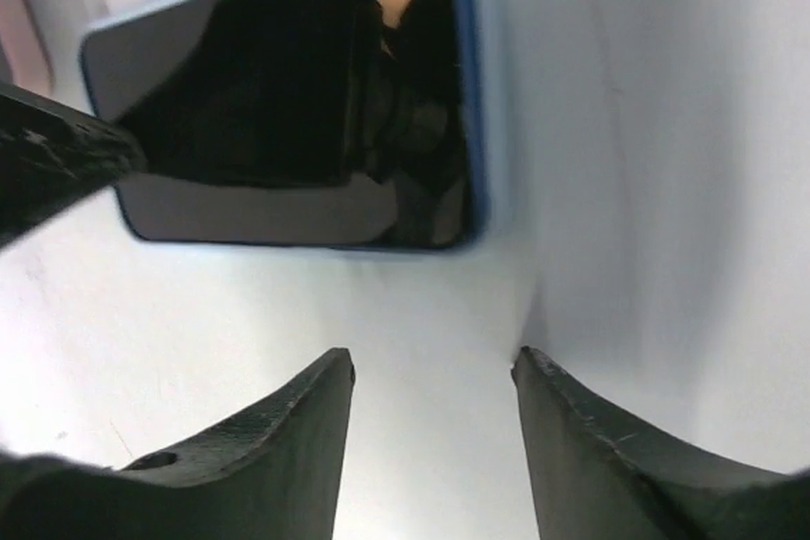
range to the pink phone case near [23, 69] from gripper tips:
0.187 m
